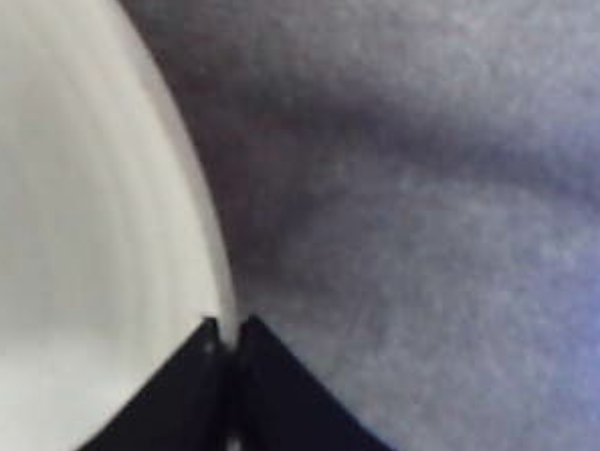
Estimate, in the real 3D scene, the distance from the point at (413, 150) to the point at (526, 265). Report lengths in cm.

3.0 cm

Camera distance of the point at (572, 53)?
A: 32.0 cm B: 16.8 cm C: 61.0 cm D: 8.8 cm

B

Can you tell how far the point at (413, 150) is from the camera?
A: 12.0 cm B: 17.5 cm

B

